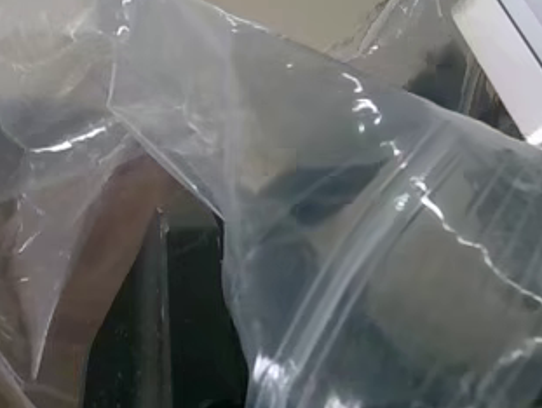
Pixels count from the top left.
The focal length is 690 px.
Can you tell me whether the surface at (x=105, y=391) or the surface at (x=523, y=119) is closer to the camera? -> surface at (x=105, y=391)
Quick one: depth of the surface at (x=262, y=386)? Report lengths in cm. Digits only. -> 7.2
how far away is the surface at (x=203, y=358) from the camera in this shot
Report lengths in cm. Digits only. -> 6.6
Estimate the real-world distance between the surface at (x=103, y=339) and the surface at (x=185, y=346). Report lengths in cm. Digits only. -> 0.8
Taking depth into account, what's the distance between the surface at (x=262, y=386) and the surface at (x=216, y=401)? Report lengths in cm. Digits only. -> 0.8
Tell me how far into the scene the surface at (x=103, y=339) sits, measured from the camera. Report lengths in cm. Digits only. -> 6.7
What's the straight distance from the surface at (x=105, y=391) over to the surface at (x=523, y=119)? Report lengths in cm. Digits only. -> 8.9
